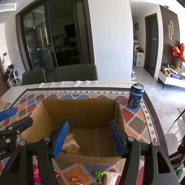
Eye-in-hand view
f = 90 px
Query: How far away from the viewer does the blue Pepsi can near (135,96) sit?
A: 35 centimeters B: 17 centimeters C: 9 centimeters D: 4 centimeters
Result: A
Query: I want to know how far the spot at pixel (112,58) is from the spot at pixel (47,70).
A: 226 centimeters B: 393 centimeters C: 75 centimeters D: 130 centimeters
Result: D
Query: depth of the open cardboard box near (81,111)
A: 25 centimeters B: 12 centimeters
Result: A
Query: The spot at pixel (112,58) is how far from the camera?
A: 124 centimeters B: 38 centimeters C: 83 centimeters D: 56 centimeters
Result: A
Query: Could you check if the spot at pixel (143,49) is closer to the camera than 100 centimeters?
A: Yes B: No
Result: B
